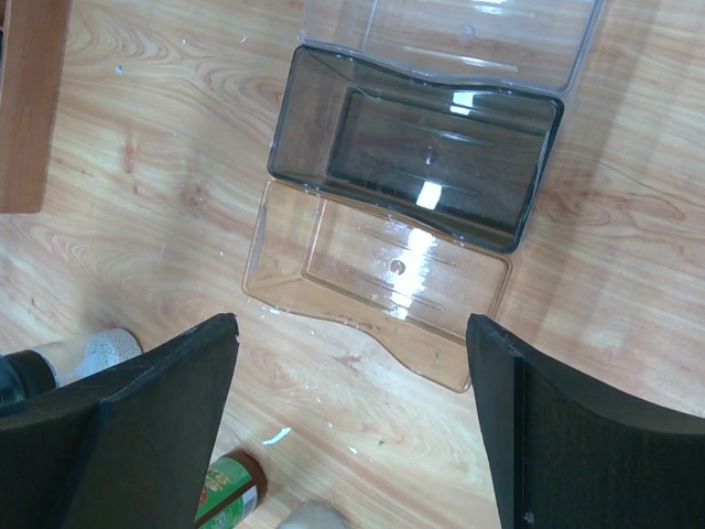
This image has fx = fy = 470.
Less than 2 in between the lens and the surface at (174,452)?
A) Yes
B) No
B) No
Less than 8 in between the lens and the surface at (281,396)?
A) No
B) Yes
A) No
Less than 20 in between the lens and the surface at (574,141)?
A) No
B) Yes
B) Yes
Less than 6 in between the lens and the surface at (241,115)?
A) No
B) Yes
A) No
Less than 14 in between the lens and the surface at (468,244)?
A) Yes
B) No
A) Yes
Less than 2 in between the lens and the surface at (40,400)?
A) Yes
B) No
B) No
